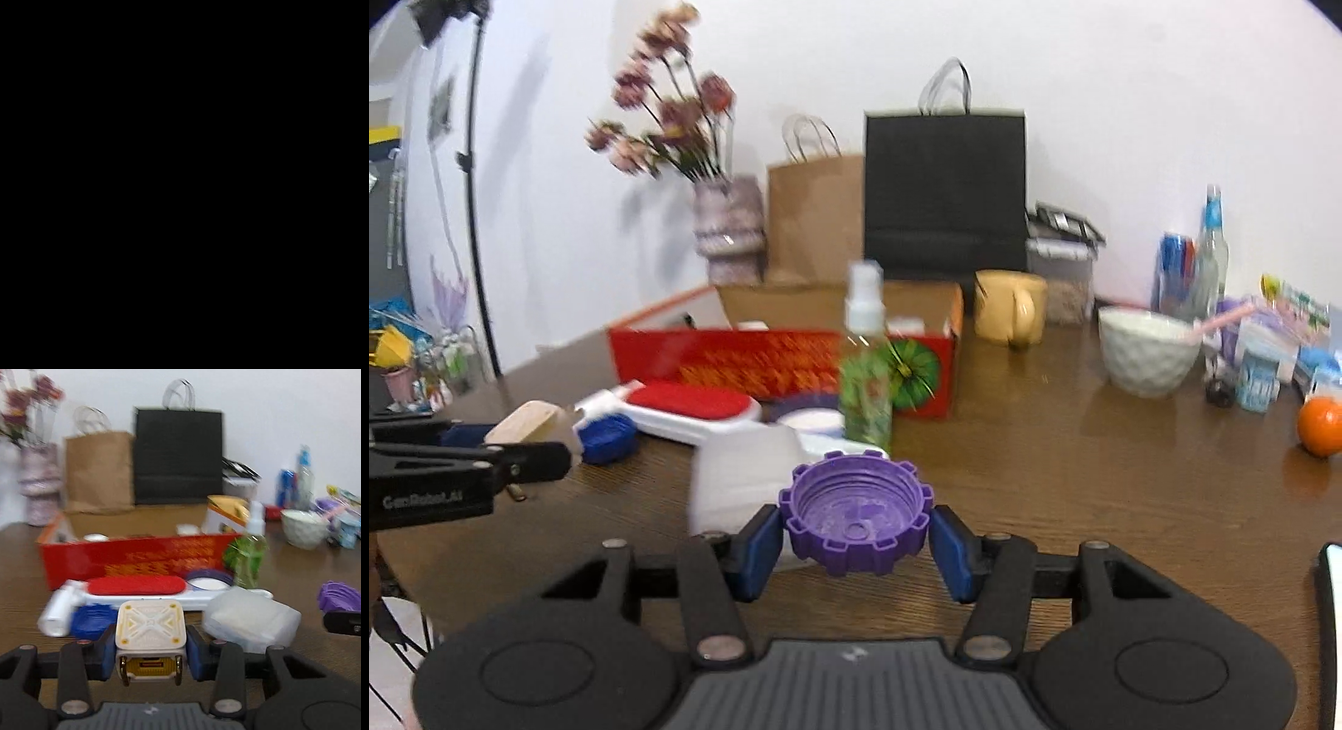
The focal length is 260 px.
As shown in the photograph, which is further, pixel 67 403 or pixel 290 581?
pixel 67 403

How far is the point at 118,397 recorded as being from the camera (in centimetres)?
70.2

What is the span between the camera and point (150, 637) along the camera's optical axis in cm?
12.7

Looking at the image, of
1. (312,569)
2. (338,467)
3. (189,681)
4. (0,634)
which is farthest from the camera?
(338,467)

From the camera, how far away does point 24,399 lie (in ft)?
1.590

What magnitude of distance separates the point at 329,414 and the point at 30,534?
113.4cm

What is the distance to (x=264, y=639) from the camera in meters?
0.210

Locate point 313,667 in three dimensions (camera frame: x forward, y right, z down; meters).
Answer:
(0.078, 0.049, 0.041)

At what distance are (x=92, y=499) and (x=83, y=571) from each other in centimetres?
44.8

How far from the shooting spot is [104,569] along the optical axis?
13.55 inches

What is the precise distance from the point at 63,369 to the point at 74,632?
2.685ft

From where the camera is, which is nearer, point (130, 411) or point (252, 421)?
point (130, 411)

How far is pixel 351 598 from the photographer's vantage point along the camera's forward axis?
0.675 feet

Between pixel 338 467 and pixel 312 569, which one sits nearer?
pixel 312 569

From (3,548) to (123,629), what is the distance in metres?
0.528

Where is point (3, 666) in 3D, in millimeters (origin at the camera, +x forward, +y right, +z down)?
(72, -63, 42)

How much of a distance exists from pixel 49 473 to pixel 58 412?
0.735ft

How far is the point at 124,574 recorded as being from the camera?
355mm

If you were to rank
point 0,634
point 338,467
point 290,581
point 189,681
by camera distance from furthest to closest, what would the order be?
point 338,467
point 290,581
point 0,634
point 189,681

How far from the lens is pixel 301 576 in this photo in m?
0.418

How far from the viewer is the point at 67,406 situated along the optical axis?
2.232 ft

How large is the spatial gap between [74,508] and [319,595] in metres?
0.703

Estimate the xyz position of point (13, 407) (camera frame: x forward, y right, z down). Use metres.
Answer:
(0.479, -0.396, -0.360)
